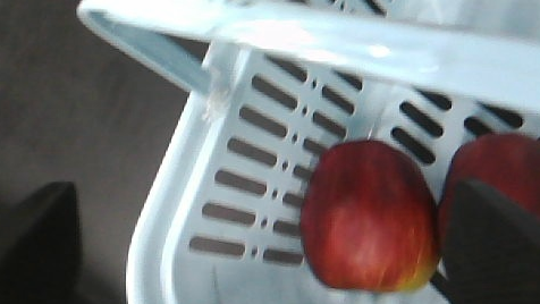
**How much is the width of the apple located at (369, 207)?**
roughly 7.0 cm

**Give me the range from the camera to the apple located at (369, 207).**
roughly 28.1 cm

